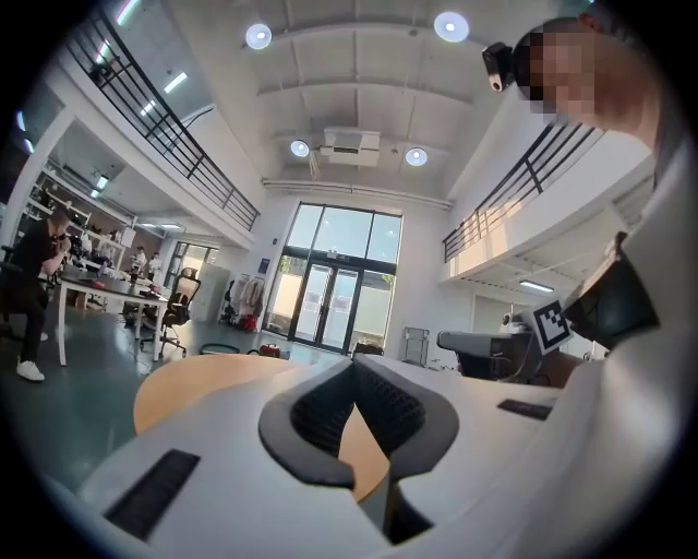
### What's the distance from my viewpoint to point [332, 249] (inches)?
Looks like 185.0in.

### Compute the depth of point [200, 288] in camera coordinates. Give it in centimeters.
That's 377.8cm.

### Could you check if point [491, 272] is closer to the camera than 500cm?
Yep

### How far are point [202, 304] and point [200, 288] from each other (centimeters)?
Around 46.9cm, point to point.

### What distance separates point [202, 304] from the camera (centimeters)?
I'd say 367.8cm.

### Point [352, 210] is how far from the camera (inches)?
Somewhere near 195.7in.

